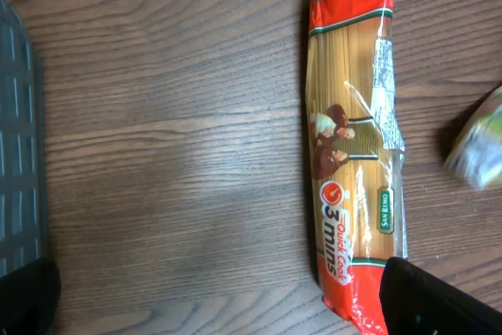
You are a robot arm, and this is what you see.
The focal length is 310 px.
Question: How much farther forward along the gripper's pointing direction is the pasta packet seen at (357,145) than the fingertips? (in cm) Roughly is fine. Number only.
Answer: 14

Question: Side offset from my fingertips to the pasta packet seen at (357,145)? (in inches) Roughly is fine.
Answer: right 4

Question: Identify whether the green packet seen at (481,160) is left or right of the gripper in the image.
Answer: right

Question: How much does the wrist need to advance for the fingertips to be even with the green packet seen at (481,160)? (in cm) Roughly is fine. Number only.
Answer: 15

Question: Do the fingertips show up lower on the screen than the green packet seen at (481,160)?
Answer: yes

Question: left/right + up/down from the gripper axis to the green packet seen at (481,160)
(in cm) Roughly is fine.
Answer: right 21; down 3

